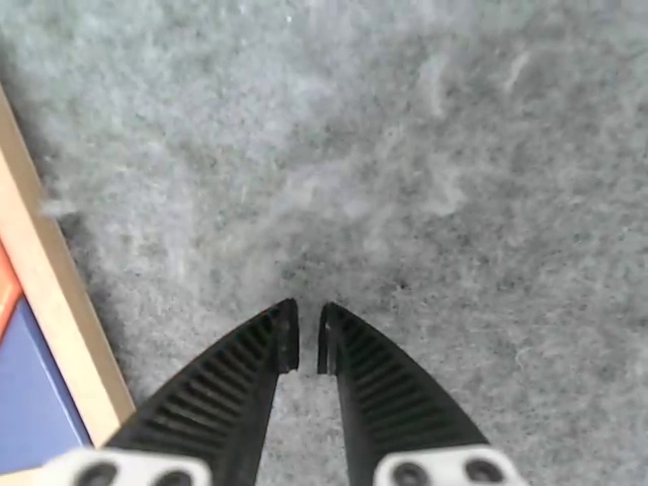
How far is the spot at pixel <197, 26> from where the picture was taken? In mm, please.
110 mm.
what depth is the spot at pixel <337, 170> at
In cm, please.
11.8 cm.
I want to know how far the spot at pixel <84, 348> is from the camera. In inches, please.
4.8 in.
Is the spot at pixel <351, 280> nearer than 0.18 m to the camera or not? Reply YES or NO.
YES.
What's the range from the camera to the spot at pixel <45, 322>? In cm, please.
12.1 cm.
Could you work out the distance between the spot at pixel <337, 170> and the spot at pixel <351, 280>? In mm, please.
30 mm.
